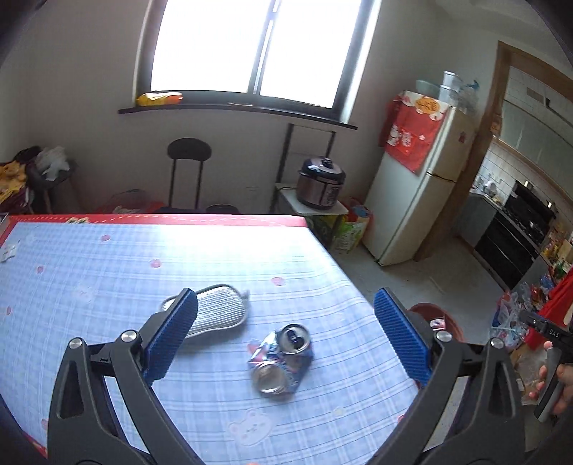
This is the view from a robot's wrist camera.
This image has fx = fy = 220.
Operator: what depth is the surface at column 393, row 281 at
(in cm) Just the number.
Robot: 162.1
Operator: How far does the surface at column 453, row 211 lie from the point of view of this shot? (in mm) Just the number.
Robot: 1613
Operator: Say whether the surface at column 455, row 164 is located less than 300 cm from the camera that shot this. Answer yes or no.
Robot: Yes
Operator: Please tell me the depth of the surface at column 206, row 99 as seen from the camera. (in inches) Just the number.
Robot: 43.4
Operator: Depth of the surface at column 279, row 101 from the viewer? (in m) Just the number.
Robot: 1.312
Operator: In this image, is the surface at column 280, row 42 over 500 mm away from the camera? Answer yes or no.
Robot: Yes
